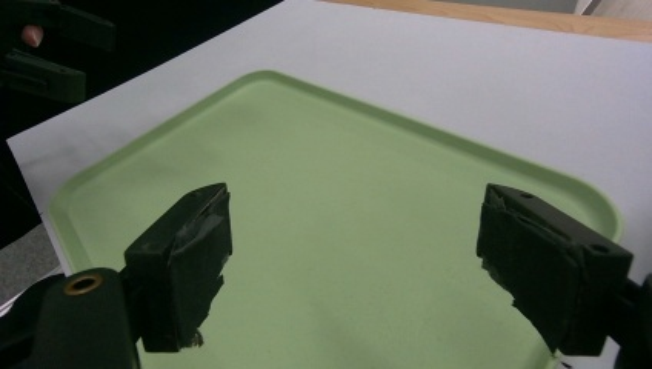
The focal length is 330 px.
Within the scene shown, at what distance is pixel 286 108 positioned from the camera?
1.157 feet

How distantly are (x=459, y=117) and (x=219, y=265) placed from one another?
26.6 centimetres

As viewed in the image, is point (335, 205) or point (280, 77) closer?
point (335, 205)

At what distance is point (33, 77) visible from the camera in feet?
0.702

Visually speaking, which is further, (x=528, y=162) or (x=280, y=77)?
(x=280, y=77)

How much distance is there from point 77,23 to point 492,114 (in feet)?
1.176

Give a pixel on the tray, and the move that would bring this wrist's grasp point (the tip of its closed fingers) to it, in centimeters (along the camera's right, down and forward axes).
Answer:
[346,191], offset (0.8, -0.4, 14.3)

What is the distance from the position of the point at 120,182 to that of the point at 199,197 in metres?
0.282

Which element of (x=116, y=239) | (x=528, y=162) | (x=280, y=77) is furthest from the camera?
(x=280, y=77)

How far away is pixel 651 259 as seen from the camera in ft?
0.596

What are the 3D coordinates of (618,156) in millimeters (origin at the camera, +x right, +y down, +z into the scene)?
(207, -21, 233)

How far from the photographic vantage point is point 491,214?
9.2 centimetres

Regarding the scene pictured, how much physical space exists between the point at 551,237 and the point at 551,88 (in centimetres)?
29.0

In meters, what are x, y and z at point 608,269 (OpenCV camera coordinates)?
(0.054, 0.016, 0.063)

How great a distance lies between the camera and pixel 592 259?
6.3 centimetres

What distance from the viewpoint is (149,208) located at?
28.8 centimetres

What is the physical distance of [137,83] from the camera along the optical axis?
1.567 feet

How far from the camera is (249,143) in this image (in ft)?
1.060
